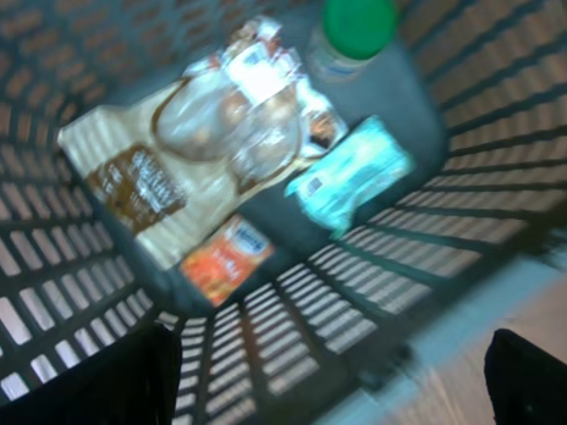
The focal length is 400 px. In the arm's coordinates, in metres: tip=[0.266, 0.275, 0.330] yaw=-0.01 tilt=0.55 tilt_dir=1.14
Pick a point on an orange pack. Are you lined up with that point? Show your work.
Orange pack: pixel (226, 257)
Spot straight below the gripper: (252, 252)
Error right in the picture ~ -0.023 m
Error up in the picture ~ -0.003 m
Picture right, in the arm's axes = (cos(yaw), sin(yaw)) = (cos(-0.01), sin(-0.01)) = (1.000, -0.010)
Picture up, in the arm's axes = (-sin(yaw), cos(yaw)) = (0.010, 1.000)
Move = error right * picture right + error up * picture up = -0.023 * (1.000, -0.010) + (-0.003) * (0.010, 1.000) = (-0.023, -0.003) m
Goal = tip + move = (0.266, 0.275) + (-0.023, -0.003) = (0.243, 0.272) m
Distance to move = sqrt((-0.023)**2 + (-0.003)**2) = 0.023 m
Lined up (within 0.02 m)? 0.023 >= 0.02, so no
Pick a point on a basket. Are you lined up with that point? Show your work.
Basket: pixel (523, 145)
Spot straight below the gripper: (252, 252)
Error right in the picture ~ 0.221 m
Error up in the picture ~ 0.098 m
Picture right, in the arm's axes = (cos(yaw), sin(yaw)) = (cos(-0.01), sin(-0.01)) = (1.000, -0.010)
Picture up, in the arm's axes = (-sin(yaw), cos(yaw)) = (0.010, 1.000)
Move = error right * picture right + error up * picture up = 0.221 * (1.000, -0.010) + 0.098 * (0.010, 1.000) = (0.222, 0.096) m
Goal = tip + move = (0.266, 0.275) + (0.222, 0.096) = (0.488, 0.371) m
Distance to move = sqrt(0.222**2 + 0.096**2) = 0.242 m
Lined up (within 0.02 m)? 0.242 >= 0.02, so no
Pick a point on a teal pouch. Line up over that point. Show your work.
Teal pouch: pixel (352, 174)
Spot straight below the gripper: (252, 252)
Error right in the picture ~ 0.099 m
Error up in the picture ~ 0.080 m
Picture right, in the arm's axes = (cos(yaw), sin(yaw)) = (cos(-0.01), sin(-0.01)) = (1.000, -0.010)
Picture up, in the arm's axes = (-sin(yaw), cos(yaw)) = (0.010, 1.000)
Move = error right * picture right + error up * picture up = 0.099 * (1.000, -0.010) + 0.080 * (0.010, 1.000) = (0.100, 0.079) m
Goal = tip + move = (0.266, 0.275) + (0.100, 0.079) = (0.366, 0.354) m
Distance to move = sqrt(0.100**2 + 0.079**2) = 0.127 m
Lined up to begin with (within 0.02 m)? 0.127 >= 0.02, so no
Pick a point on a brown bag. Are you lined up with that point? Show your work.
Brown bag: pixel (138, 187)
Spot straight below the gripper: (252, 252)
Error right in the picture ~ -0.102 m
Error up in the picture ~ 0.059 m
Picture right, in the arm's axes = (cos(yaw), sin(yaw)) = (cos(-0.01), sin(-0.01)) = (1.000, -0.010)
Picture up, in the arm's axes = (-sin(yaw), cos(yaw)) = (0.010, 1.000)
Move = error right * picture right + error up * picture up = -0.102 * (1.000, -0.010) + 0.059 * (0.010, 1.000) = (-0.101, 0.060) m
Goal = tip + move = (0.266, 0.275) + (-0.101, 0.060) = (0.165, 0.335) m
Distance to move = sqrt((-0.101)**2 + 0.060**2) = 0.117 m
Lined up (within 0.02 m)? 0.117 >= 0.02, so no
